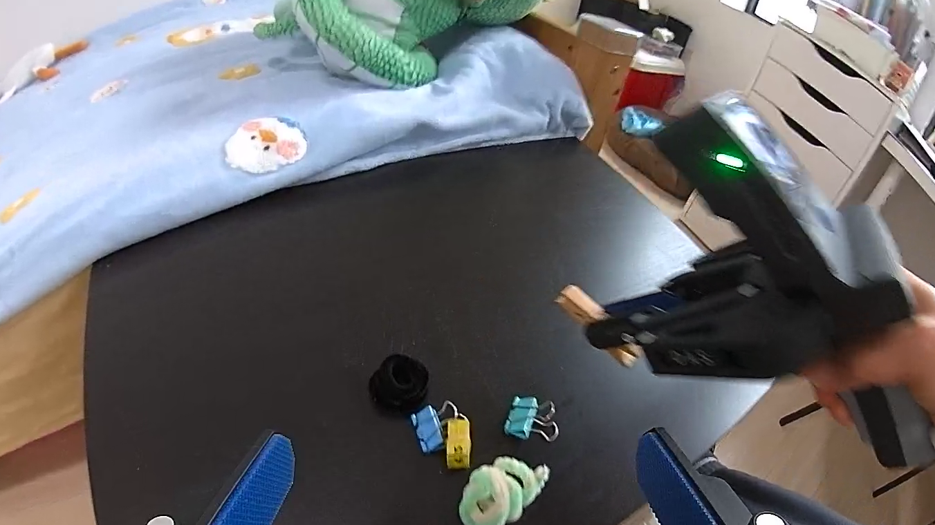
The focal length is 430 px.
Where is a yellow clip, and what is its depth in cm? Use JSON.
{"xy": [458, 430], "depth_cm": 24.2}
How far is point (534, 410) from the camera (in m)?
0.27
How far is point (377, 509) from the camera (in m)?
0.22
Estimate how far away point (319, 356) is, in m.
0.28
